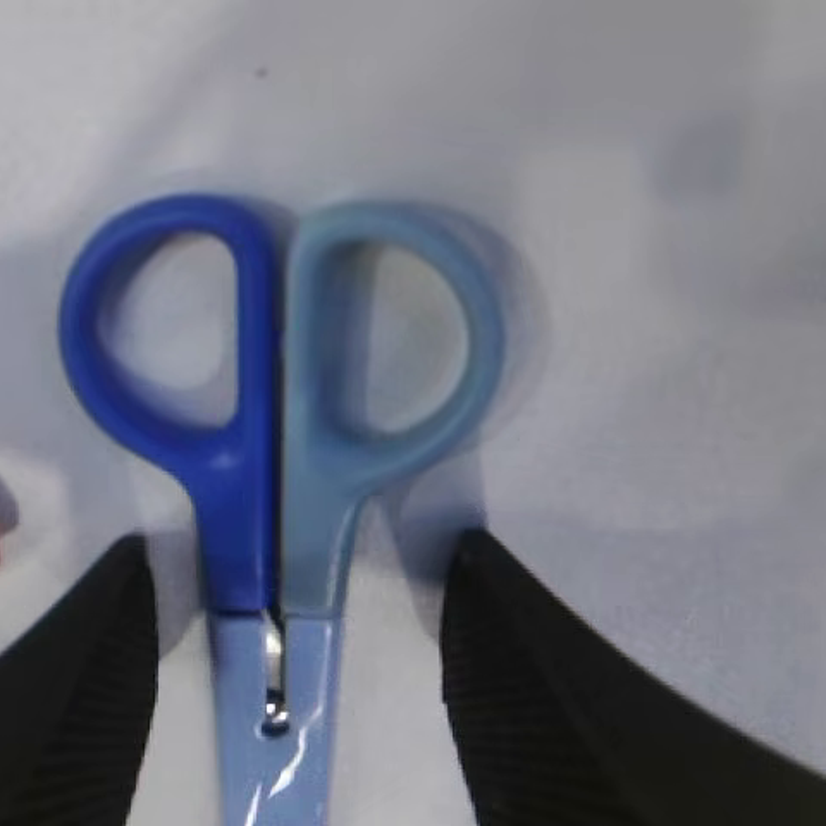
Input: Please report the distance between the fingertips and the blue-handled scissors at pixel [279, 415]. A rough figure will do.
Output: 3 centimeters
